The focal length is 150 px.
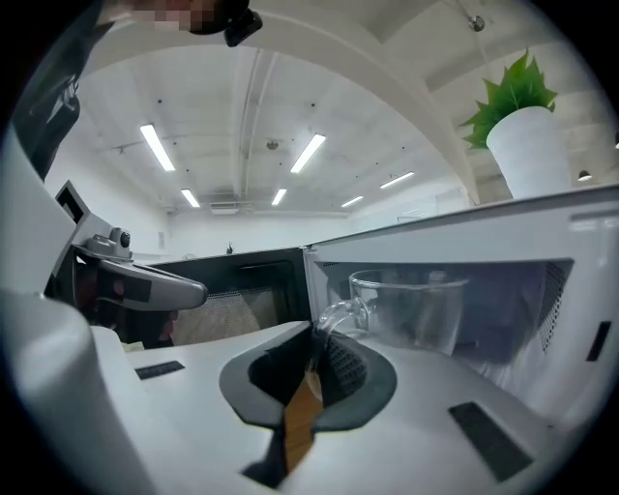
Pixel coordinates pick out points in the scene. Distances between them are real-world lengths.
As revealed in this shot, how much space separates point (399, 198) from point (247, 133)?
5.720 meters

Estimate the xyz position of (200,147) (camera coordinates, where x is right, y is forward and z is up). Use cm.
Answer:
(-260.2, 251.4, 236.6)

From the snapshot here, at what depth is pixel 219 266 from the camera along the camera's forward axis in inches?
8.18

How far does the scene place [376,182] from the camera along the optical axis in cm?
573.5

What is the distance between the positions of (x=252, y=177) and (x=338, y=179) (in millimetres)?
3289

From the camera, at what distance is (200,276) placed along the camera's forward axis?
20.1cm

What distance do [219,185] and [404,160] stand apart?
6.658 metres

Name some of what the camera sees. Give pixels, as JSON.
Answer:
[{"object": "white box-shaped microwave", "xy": [541, 231]}, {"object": "clear glass cup", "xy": [412, 308]}, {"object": "white pot", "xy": [526, 144]}]

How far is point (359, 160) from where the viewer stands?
4406 mm

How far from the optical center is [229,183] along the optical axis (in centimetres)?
437.2

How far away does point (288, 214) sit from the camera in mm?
6460

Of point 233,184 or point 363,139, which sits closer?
point 363,139

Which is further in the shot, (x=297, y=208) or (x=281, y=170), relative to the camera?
(x=297, y=208)

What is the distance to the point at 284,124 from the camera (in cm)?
264.0

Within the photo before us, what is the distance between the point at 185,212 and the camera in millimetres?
4855

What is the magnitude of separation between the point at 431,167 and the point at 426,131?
424.9 cm

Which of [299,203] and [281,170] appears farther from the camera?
[299,203]

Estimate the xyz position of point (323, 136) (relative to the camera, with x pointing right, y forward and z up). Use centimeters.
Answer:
(20.1, 218.8, 195.5)
